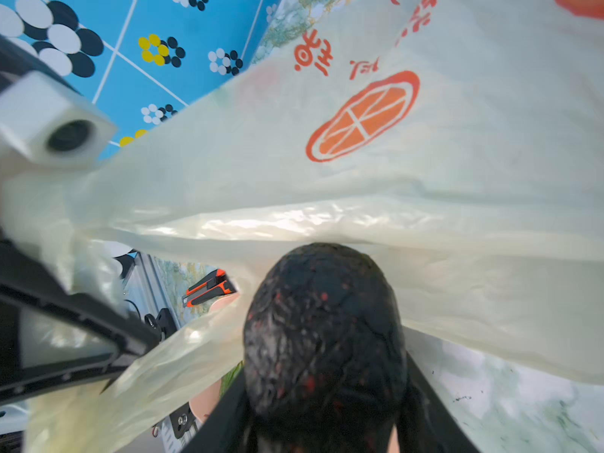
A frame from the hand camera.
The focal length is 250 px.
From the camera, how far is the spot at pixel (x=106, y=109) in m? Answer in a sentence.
Its depth is about 0.488 m.
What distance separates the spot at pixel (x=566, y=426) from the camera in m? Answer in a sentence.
It's about 0.157 m away.
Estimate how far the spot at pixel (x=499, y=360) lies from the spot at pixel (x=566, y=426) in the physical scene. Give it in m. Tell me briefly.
Approximately 0.048 m.
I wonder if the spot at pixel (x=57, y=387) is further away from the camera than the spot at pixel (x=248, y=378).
yes
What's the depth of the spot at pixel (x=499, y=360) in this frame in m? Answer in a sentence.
I'd estimate 0.185 m.
